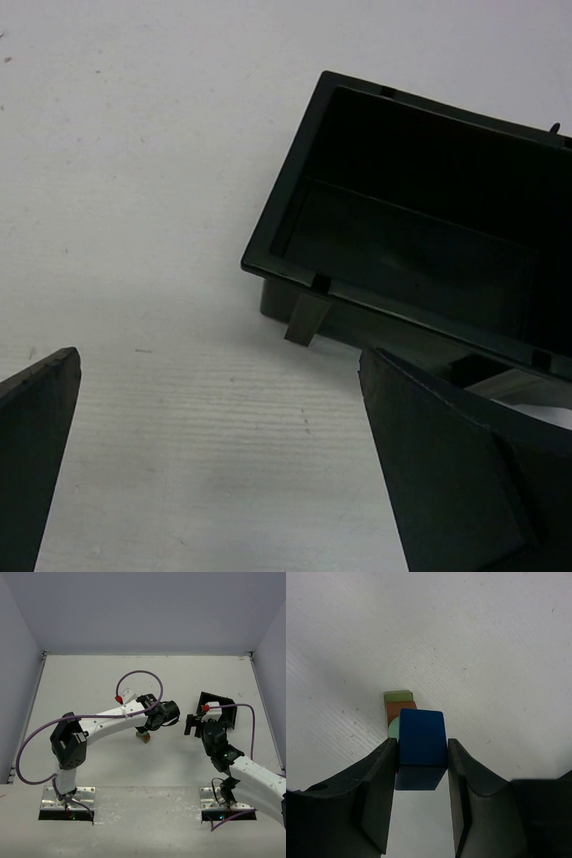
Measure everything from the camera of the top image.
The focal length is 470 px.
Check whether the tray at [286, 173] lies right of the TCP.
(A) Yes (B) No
(A)
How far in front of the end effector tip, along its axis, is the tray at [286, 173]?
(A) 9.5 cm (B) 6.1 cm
(A)
